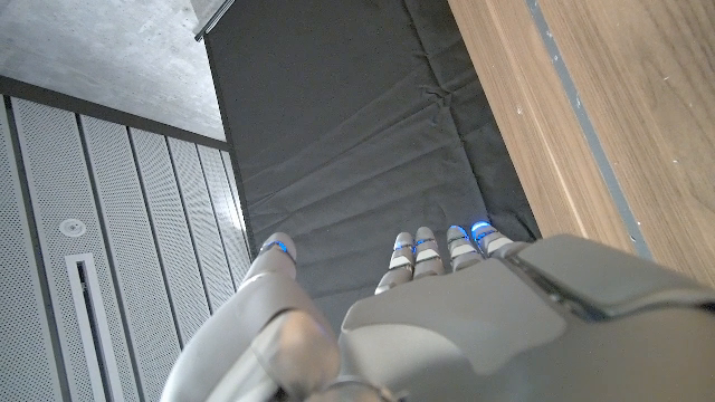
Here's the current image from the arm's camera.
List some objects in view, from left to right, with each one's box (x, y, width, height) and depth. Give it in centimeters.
- black fabric curtain: [206, 0, 334, 328], 75.2 cm
- wooden panel: [449, 0, 184, 252], 34.3 cm

